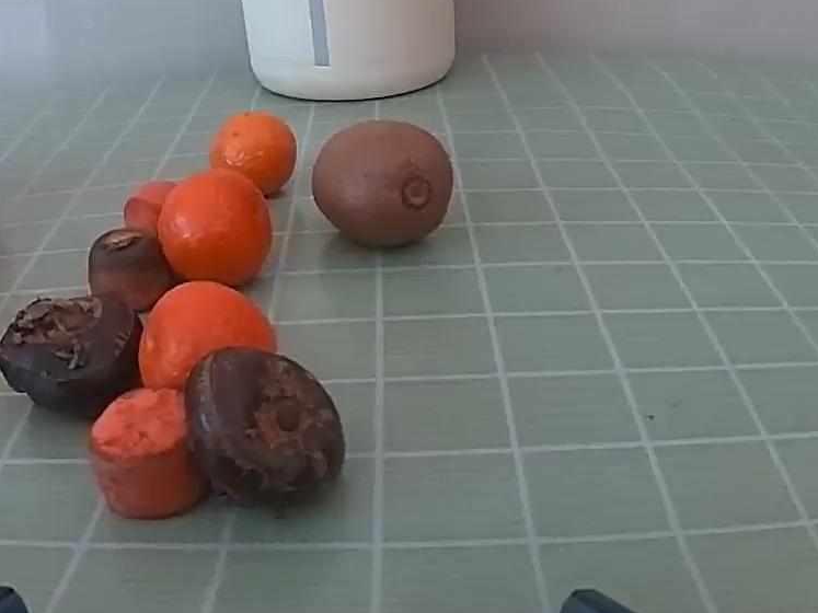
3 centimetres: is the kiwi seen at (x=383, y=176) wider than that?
yes
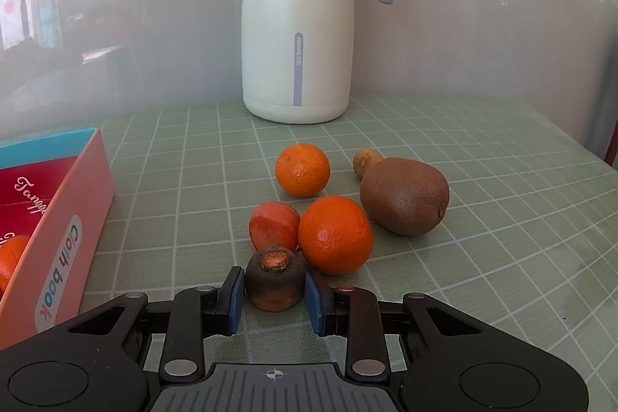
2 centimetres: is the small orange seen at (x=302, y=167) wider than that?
yes
